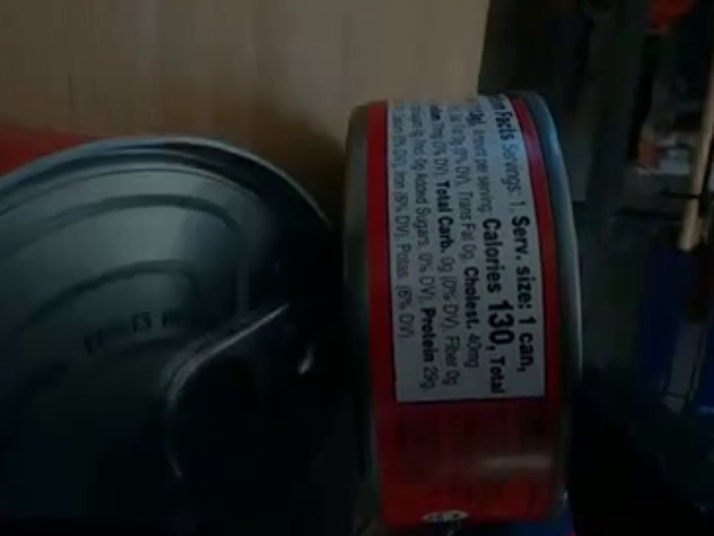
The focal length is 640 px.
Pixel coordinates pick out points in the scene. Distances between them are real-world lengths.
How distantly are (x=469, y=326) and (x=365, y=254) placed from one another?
18 mm

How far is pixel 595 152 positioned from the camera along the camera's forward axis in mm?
2850

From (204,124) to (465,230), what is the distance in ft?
0.183

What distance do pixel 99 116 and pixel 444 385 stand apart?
0.219 feet

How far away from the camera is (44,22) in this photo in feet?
0.295

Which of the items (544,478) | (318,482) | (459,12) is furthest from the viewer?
(459,12)

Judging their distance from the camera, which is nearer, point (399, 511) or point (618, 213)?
point (399, 511)

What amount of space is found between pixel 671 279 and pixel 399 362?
384.3 centimetres

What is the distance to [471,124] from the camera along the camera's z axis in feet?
0.326

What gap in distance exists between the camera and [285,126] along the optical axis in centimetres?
13.6

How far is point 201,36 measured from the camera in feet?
0.371

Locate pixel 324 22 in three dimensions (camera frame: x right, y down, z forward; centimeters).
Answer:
(-0.7, -5.4, 14.1)

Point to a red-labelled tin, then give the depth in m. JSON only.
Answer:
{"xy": [463, 301], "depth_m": 0.089}

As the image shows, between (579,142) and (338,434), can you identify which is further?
(579,142)

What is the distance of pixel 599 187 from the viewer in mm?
2854

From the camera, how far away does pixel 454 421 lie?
9.1 centimetres

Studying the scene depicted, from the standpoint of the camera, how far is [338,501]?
0.279ft

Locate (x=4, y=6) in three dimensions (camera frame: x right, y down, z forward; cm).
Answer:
(-4.6, -3.4, 8.5)
